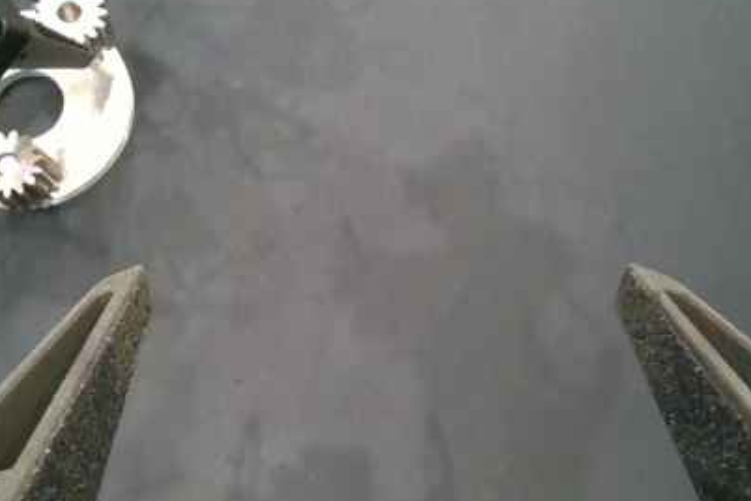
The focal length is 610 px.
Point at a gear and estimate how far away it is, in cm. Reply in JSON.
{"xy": [23, 180], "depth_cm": 35.9}
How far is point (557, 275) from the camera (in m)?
0.38
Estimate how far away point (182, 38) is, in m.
0.41
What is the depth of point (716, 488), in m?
0.09
